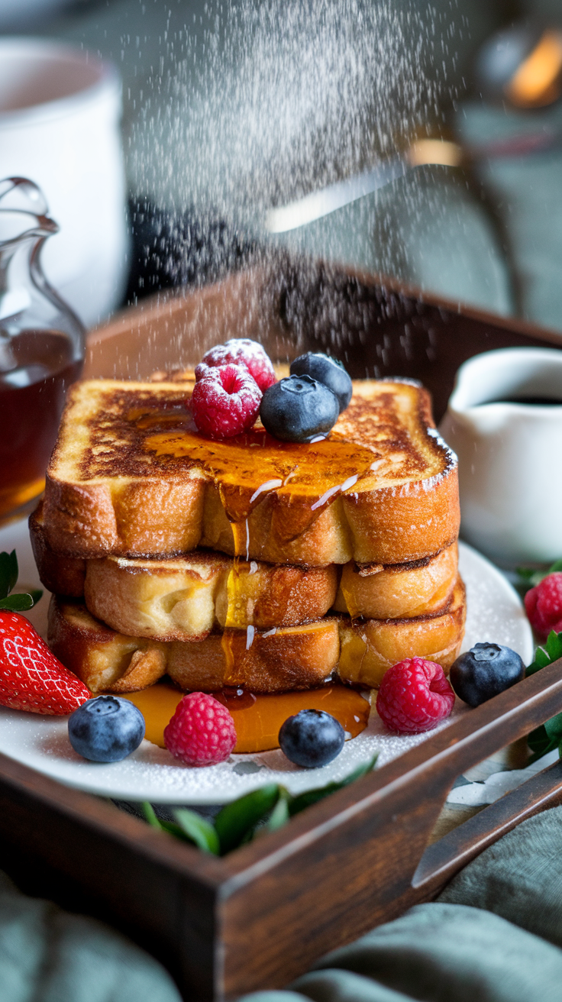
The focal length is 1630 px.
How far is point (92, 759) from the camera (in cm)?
41.4
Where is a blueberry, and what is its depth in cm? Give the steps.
Location: (485, 673)
Endpoints: (452, 686), (519, 657)
Size in pixels = √((519 − 452)² + (686 − 657)²) = 73 px
Real size ≈ 2.0 cm
Distance = focal length × real size ÷ size in pixels = 1630 × 2.0 ÷ 73 = 44.7 cm
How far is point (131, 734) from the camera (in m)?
0.415
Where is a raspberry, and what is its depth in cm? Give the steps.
Location: (414, 696)
Endpoints: (385, 725), (442, 668)
Size in pixels = √((442 − 385)² + (725 − 668)²) = 81 px
Real size ≈ 2.1 cm
Distance = focal length × real size ÷ size in pixels = 1630 × 2.1 ÷ 81 = 42.3 cm
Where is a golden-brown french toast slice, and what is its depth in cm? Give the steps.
Location: (237, 589)
Endpoints: (45, 586), (451, 593)
Size in pixels = √((451 − 45)² + (593 − 586)²) = 406 px
Real size ≈ 11.4 cm
Distance = focal length × real size ÷ size in pixels = 1630 × 11.4 ÷ 406 = 45.8 cm
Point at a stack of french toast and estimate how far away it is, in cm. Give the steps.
Location: (247, 544)
Endpoints: (33, 538), (453, 547)
Size in pixels = √((453 − 33)² + (547 − 538)²) = 420 px
Real size ≈ 11.8 cm
Distance = focal length × real size ÷ size in pixels = 1630 × 11.8 ÷ 420 = 45.8 cm
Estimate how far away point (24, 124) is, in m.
0.571
